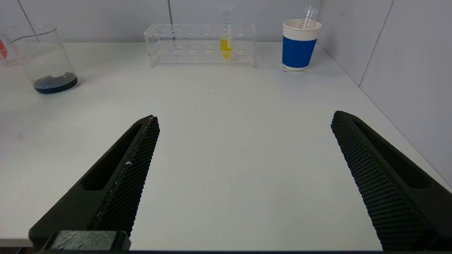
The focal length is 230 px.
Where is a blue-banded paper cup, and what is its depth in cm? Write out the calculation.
Position in the image: (300, 37)
Edge pixels: (300, 70), (302, 28)
Size in the image = sqrt((302 - 300)**2 + (70 - 28)**2) = 42 px
Actual size ~ 8.8 cm
Distance = focal length * actual size / size in the image = 230 * 8.8 / 42 = 48.2 cm
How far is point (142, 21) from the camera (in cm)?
63.6
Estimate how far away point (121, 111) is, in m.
0.38
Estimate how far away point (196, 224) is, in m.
0.23
